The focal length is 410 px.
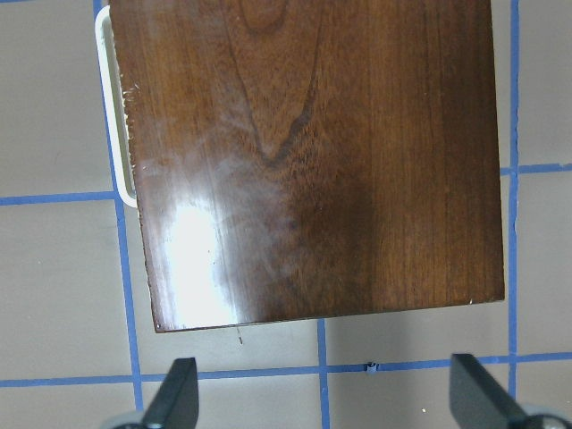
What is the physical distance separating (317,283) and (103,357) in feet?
1.225

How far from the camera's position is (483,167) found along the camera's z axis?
0.293 meters

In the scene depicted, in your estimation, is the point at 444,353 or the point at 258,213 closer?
the point at 258,213

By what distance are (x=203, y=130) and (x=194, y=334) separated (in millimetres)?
326

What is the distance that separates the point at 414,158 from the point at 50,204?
0.445 meters

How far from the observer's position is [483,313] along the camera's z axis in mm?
529

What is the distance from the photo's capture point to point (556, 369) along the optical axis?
53.7 cm

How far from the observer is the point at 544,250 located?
1.711 ft

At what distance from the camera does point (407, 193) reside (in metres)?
0.295

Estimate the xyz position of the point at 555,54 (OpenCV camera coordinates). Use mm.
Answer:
(321, -195, 495)

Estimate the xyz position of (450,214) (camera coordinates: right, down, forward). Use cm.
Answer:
(11.6, -0.1, 29.7)

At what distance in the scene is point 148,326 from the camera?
53.0cm

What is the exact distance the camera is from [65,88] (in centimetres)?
50.0

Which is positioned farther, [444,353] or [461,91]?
[444,353]

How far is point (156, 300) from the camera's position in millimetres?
305

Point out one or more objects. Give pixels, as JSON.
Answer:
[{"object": "white handle", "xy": [115, 107]}]

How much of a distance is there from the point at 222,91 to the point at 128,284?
0.332 metres
